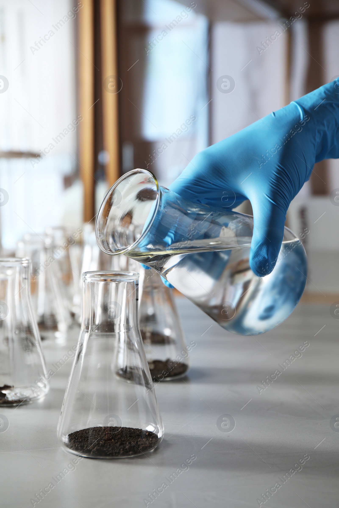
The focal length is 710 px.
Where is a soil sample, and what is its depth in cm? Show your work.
Location: (111, 441)
Endpoints: (64, 443), (157, 441)
Size in the image = sqrt((157 - 64)^2 + (443 - 441)^2) = 93 px
Physical size: about 7.0 cm
Distance = focal length * physical size / size in the image = 710 * 7.0 / 93 = 53.4 cm
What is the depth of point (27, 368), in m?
0.634
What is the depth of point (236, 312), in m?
0.655
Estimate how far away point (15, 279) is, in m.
0.644
